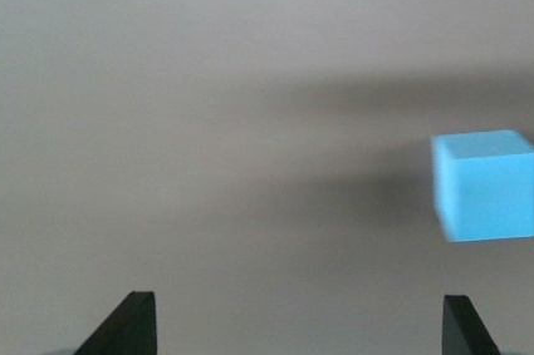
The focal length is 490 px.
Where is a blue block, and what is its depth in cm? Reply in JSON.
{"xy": [488, 173], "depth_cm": 32.7}
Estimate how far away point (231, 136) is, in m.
0.387
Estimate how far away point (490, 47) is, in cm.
36.2
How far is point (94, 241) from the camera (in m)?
0.416
